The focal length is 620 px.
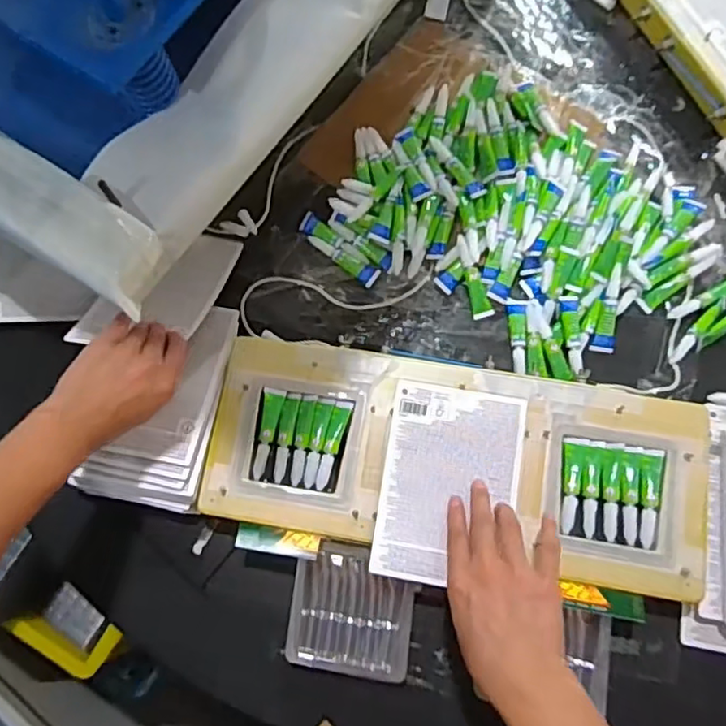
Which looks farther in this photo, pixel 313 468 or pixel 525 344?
pixel 525 344

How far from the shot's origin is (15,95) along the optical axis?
50.4 cm

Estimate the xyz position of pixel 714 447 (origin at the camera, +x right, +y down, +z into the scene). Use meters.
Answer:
(0.311, 0.077, 0.582)

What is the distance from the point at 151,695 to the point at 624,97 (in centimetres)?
94.2

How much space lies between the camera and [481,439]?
554 millimetres

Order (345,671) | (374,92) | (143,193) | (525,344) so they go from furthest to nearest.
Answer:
(374,92) → (525,344) → (345,671) → (143,193)

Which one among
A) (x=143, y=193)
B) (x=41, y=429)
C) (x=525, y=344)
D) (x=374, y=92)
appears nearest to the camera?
(x=41, y=429)

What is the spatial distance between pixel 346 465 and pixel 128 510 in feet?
0.69

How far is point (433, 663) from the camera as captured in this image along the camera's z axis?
0.53 m

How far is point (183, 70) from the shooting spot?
1.664ft

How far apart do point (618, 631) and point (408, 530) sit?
205 millimetres

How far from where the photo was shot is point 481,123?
0.65m

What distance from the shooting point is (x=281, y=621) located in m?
0.55

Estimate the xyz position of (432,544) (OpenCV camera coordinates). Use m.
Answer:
(0.056, 0.152, 0.521)

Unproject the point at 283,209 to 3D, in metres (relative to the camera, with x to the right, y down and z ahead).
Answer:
(-0.085, -0.161, 0.655)

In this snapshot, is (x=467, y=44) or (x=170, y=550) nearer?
(x=170, y=550)

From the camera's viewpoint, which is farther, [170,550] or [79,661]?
[79,661]

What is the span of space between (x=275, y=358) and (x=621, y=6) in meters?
0.56

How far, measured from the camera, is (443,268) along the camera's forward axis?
2.061ft

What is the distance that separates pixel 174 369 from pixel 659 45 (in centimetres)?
61.1

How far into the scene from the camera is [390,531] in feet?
1.73

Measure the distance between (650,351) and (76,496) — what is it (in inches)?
22.05

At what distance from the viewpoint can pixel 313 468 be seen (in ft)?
1.81
